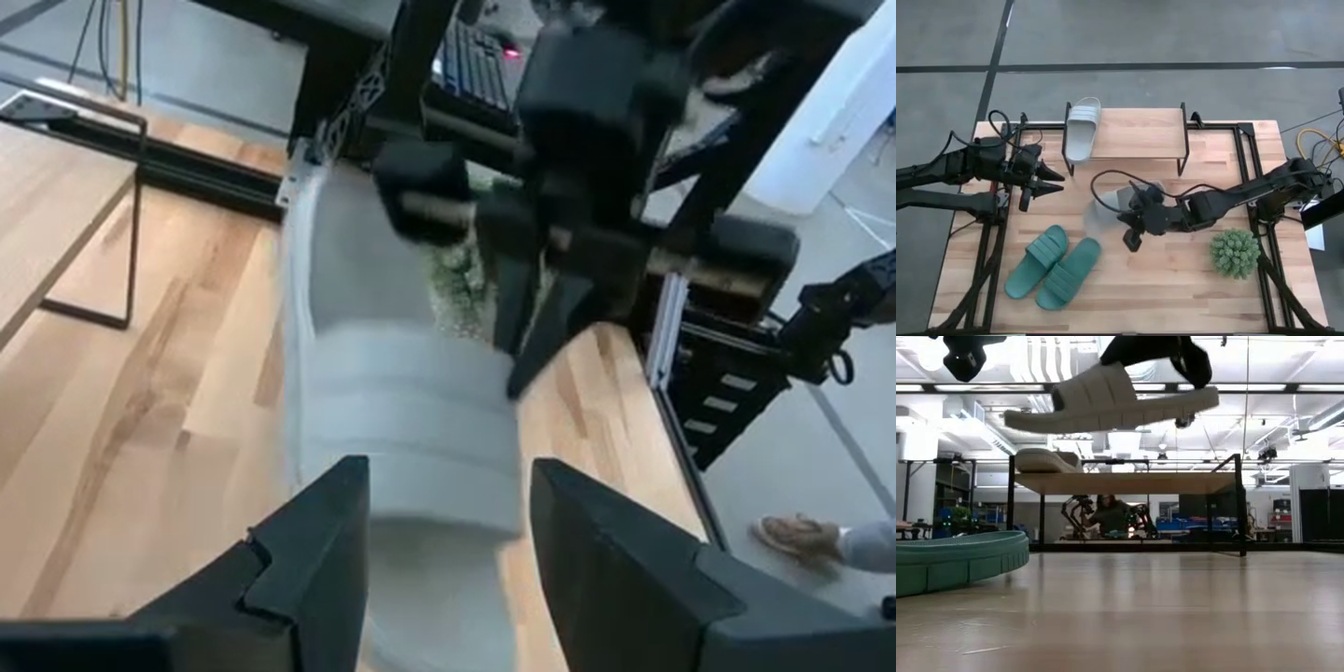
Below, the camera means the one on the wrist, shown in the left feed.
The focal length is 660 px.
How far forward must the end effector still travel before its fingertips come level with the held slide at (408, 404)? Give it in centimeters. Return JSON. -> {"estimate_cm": 13.8}
